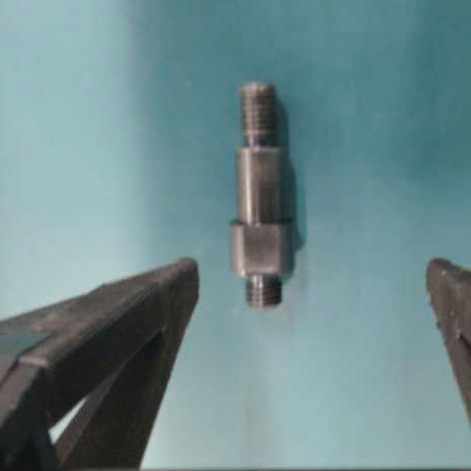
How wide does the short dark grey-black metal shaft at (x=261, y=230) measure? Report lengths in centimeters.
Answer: The true width of the short dark grey-black metal shaft at (x=261, y=230) is 1.6 centimeters.
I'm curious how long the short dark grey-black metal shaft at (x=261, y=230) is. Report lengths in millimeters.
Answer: The object referred to as the short dark grey-black metal shaft at (x=261, y=230) is roughly 72 millimeters long.
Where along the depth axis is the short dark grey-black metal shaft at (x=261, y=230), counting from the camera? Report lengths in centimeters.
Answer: Seen from the camera, the short dark grey-black metal shaft at (x=261, y=230) lies at a depth of 20.9 centimeters.
